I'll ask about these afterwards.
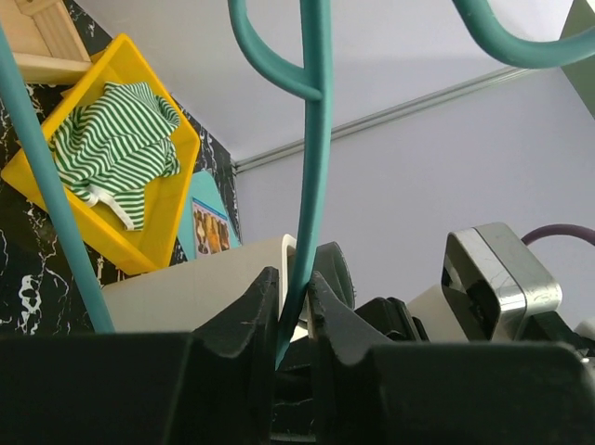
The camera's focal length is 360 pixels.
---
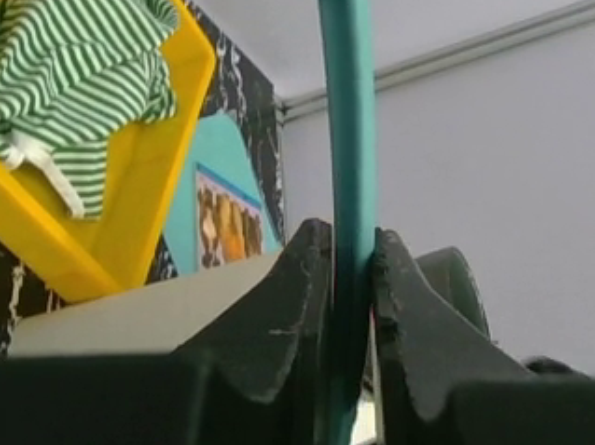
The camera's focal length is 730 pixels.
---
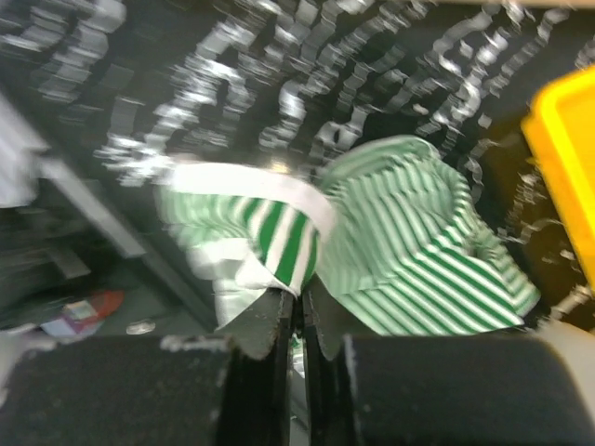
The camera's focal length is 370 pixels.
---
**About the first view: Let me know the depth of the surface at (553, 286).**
approx. 5.0 in

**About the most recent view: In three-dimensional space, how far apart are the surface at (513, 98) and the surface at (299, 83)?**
approx. 7.9 in

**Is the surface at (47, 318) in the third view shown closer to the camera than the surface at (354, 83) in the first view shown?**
yes

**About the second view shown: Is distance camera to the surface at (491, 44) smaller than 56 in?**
yes

